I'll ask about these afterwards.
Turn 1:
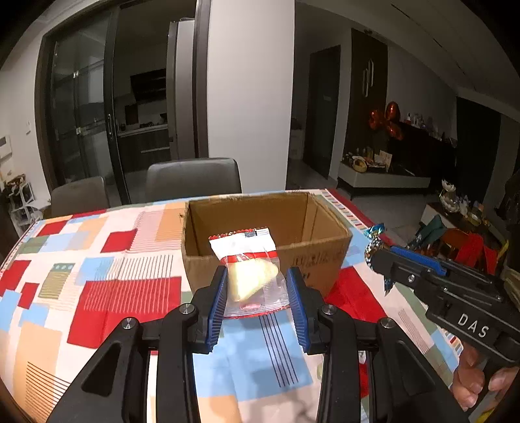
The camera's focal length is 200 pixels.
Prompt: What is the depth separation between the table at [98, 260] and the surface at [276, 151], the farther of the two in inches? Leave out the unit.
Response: 41.2

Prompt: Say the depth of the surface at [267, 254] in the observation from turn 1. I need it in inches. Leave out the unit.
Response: 5.1

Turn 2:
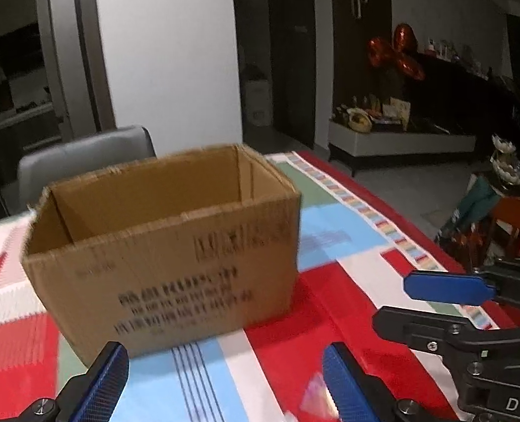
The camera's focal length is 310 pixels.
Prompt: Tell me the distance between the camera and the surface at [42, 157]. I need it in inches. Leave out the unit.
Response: 24.3

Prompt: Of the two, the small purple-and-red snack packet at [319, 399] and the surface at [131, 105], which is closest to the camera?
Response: small purple-and-red snack packet at [319, 399]

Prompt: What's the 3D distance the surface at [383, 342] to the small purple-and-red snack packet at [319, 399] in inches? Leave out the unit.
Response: 4.1

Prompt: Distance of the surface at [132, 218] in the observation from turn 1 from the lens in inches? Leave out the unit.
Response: 21.9

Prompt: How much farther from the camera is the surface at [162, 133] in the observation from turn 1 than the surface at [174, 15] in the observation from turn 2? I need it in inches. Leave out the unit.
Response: 67.1

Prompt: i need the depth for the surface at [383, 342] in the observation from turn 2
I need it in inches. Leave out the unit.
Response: 11.4

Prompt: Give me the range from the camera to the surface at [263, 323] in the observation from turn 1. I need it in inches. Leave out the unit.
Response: 12.0

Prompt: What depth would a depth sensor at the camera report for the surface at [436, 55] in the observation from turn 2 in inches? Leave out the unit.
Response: 96.7

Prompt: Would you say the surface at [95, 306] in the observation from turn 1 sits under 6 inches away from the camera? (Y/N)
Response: N

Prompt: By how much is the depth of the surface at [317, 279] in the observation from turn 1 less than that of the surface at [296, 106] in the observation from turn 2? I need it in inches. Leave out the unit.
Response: 111.9

